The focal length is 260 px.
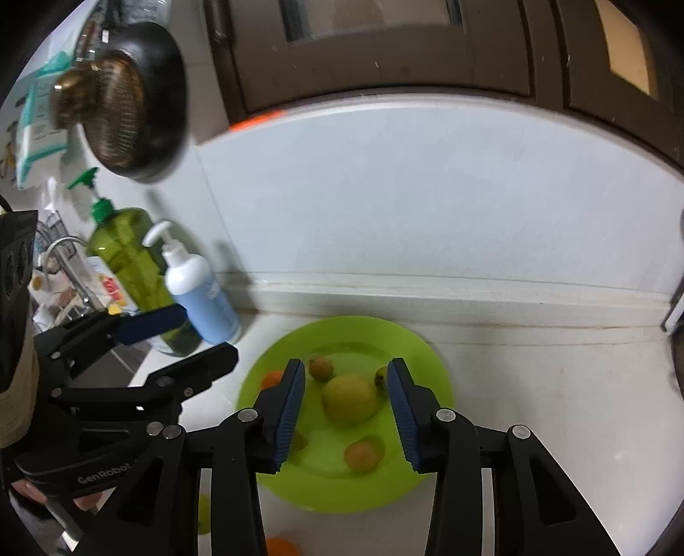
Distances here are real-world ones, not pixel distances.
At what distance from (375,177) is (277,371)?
211mm

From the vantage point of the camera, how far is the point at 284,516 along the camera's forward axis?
17.2 cm

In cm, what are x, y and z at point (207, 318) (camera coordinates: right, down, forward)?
(-17.0, 3.0, 29.2)

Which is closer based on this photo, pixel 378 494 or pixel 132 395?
pixel 132 395

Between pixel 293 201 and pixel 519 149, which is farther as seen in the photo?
pixel 293 201

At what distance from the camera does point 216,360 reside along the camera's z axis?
12.1 cm

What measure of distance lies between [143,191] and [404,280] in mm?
390

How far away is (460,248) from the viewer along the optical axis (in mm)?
254

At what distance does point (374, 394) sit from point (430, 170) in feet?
0.675

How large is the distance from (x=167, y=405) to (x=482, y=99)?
321 millimetres

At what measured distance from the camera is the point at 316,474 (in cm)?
19.6

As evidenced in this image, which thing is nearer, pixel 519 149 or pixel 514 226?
pixel 519 149

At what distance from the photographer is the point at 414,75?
0.195 metres

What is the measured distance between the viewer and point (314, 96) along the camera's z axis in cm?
23.4

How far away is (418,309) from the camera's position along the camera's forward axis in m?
0.306

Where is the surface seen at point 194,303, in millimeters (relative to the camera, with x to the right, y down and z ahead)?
(-176, 11, 271)

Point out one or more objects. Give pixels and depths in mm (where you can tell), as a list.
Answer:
- dark round strainer (128,99)
- large yellow-green fruit (349,398): 213 mm
- green soap bottle (124,252): 222 mm
- white-and-blue pump bottle (201,291): 270 mm
- lime-green plate (419,351): 268 mm

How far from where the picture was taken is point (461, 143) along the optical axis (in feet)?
0.597
